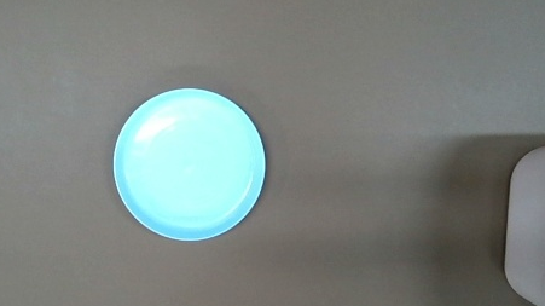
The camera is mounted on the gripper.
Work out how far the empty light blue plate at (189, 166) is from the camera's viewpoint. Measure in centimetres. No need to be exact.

58 centimetres

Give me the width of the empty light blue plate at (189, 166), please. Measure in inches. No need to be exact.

7 inches

